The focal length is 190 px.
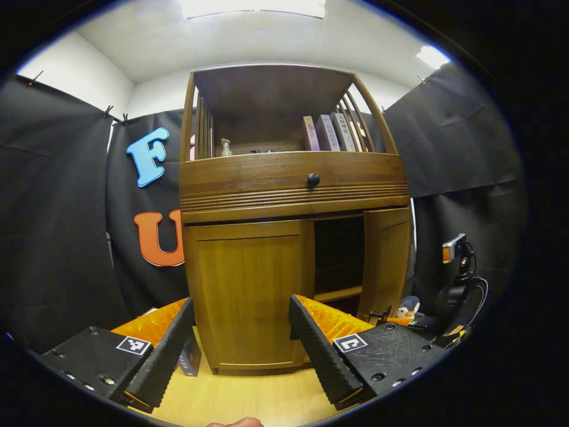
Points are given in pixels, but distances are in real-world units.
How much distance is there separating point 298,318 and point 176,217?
736mm

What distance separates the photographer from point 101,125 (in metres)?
0.504

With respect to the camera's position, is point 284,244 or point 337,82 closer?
point 284,244

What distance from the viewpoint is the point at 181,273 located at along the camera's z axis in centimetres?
69.5

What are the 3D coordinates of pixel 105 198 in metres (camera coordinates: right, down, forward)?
(-0.820, -0.086, 0.588)

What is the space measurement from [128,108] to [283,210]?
1865 millimetres

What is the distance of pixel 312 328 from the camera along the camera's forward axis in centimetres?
9.4

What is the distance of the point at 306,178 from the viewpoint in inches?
14.55

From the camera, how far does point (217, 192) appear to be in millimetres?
336

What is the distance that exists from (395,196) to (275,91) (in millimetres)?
565

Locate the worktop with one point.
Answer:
(247, 397)

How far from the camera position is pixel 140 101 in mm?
1049

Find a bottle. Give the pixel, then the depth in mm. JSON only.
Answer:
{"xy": [226, 147], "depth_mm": 677}

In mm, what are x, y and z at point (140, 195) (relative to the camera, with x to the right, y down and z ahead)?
(-639, -97, 667)

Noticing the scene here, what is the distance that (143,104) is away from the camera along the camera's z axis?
1054mm

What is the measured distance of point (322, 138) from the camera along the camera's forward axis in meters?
0.682

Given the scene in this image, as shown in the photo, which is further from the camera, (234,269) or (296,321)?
(234,269)

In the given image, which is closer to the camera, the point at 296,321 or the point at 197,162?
the point at 296,321

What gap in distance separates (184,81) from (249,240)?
1.842 m
